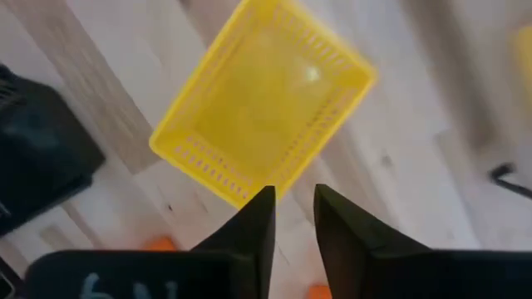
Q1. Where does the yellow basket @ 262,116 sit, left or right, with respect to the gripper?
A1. That's left.

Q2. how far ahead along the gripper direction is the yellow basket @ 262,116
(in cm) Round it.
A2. Still 15 centimetres.

